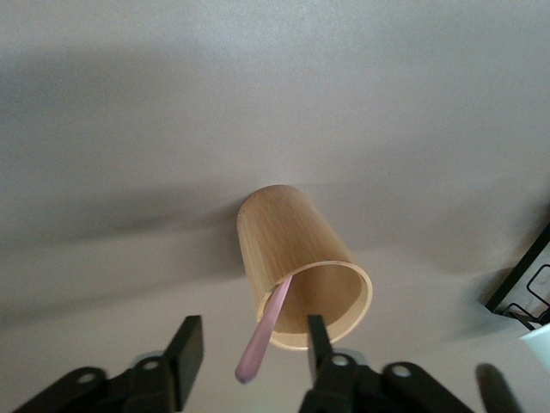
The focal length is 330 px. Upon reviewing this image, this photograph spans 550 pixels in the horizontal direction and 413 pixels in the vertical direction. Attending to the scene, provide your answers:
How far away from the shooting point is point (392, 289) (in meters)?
0.413

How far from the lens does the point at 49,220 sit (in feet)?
0.921

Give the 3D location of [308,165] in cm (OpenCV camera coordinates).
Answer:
(3.0, -3.9, 31.1)

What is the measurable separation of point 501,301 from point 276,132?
0.405 meters

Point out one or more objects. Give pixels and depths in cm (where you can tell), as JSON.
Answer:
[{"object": "chopstick", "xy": [261, 335], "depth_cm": 14.8}, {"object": "tan cup", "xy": [300, 270]}]

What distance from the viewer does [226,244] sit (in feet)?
1.084

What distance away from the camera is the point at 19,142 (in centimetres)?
24.9

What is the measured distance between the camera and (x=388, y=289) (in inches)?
16.22

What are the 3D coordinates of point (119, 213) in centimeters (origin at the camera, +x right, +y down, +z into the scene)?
(-13.9, 0.5, 29.2)

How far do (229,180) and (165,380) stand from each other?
8.30 inches

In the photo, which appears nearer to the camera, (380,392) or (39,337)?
(380,392)

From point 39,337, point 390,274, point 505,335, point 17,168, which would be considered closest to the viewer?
point 17,168

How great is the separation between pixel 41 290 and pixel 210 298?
0.158m

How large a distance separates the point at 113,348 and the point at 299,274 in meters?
0.225

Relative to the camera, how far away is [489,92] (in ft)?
1.047

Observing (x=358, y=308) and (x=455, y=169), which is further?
(x=455, y=169)

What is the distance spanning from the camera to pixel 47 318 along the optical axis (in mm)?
323

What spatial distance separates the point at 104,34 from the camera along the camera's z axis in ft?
0.758
